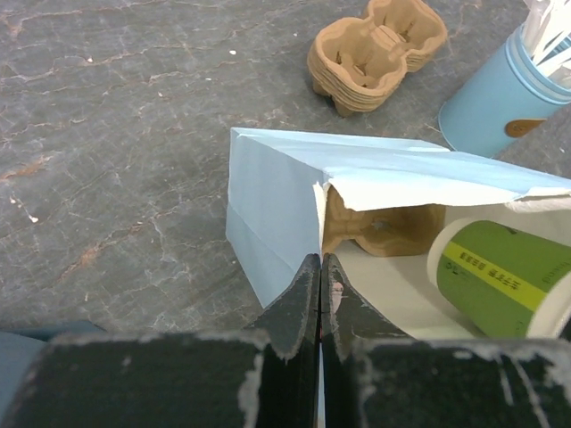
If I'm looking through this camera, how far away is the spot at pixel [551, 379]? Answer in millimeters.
29 millimeters
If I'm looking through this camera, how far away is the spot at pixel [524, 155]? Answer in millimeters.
558 millimeters
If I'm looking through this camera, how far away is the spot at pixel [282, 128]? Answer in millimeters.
465 millimeters
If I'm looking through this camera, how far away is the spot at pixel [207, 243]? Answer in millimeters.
392 millimeters
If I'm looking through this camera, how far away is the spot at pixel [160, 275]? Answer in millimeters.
370 millimeters
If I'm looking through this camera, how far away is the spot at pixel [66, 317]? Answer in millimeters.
341 millimeters
